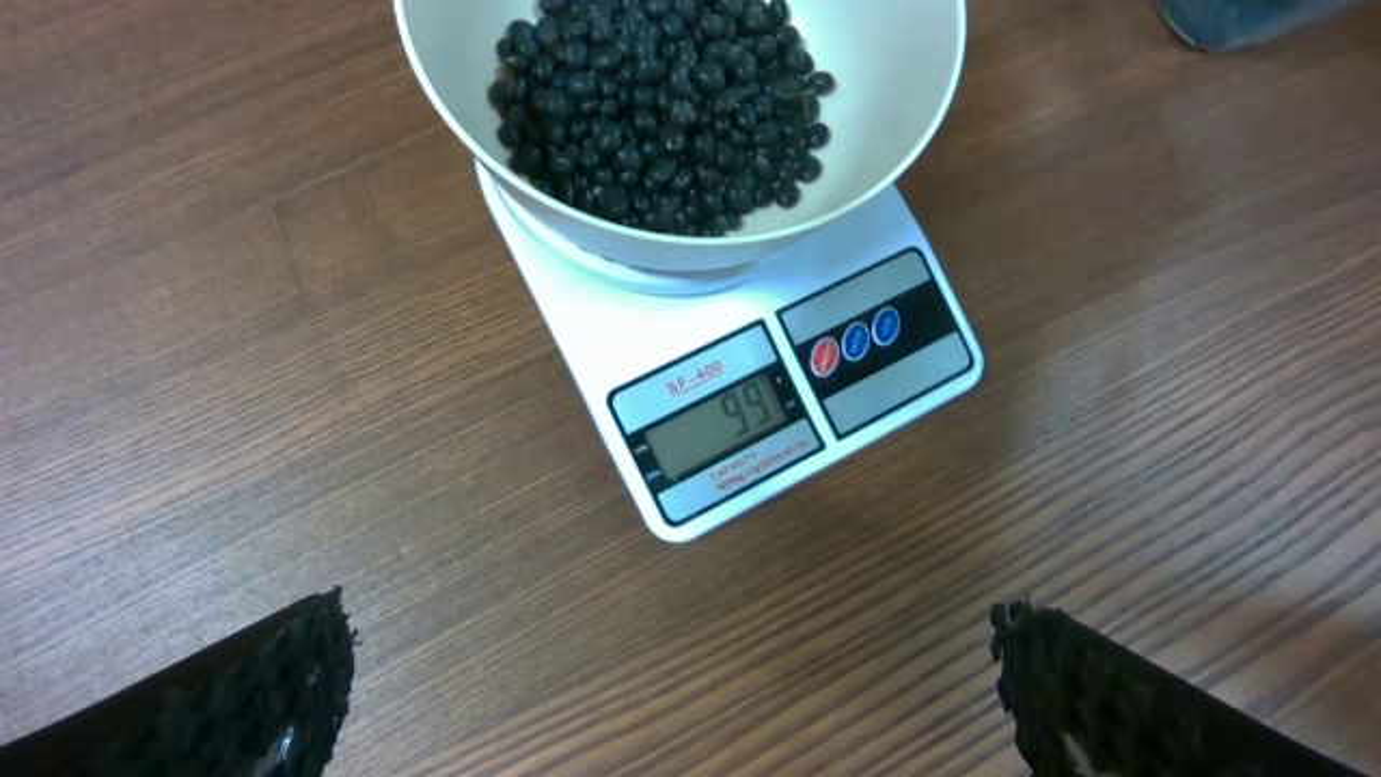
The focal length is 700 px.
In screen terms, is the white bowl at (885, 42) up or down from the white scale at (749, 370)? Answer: up
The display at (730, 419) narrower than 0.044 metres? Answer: yes
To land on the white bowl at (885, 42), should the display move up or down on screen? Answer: up
